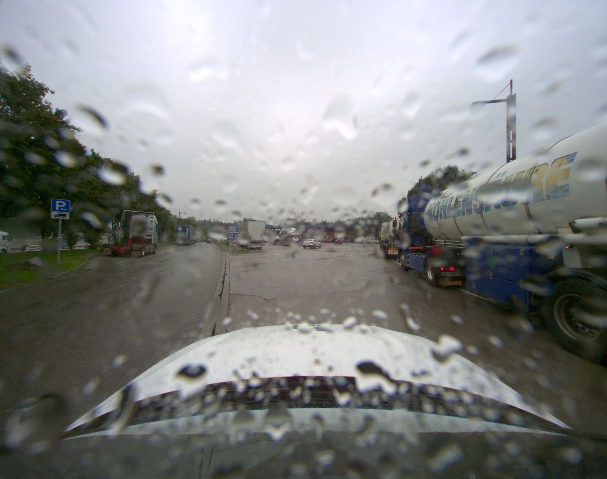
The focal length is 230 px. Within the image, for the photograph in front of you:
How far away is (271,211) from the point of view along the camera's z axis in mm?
31974

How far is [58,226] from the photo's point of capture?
1786 centimetres

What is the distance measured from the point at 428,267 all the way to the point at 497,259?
270cm

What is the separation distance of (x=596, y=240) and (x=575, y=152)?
129 centimetres

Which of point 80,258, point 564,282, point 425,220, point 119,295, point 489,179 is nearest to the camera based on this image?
point 564,282

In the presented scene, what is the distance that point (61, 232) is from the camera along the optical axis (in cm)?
1808

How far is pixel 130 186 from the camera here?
23.5 metres

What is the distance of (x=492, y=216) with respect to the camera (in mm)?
4852

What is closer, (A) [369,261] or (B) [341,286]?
(B) [341,286]

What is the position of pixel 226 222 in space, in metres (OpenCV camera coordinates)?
(-11.84, -2.33, 33.14)

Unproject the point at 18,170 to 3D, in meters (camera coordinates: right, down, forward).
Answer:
(-14.08, -3.28, 11.07)

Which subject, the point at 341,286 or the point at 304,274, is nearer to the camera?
the point at 341,286

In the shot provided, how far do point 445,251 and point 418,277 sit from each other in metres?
1.37

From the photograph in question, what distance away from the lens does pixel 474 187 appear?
5.60 m

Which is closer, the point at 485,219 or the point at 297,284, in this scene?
the point at 485,219

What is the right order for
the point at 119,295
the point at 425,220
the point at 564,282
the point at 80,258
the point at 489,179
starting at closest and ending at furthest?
the point at 564,282
the point at 489,179
the point at 119,295
the point at 425,220
the point at 80,258

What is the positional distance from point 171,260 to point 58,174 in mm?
35044

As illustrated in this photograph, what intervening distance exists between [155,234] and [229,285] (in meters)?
19.4

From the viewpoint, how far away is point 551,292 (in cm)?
338

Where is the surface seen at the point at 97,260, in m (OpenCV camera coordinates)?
(-13.30, 1.42, 14.37)

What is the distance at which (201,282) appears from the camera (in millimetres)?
7780

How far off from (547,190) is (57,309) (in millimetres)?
9446

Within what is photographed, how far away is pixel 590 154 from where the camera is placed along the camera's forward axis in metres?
3.03
